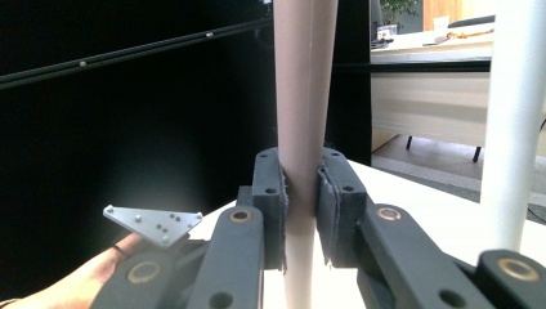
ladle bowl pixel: ladle bowl not visible
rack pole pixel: (514, 121)
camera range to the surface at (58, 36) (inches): 37.2
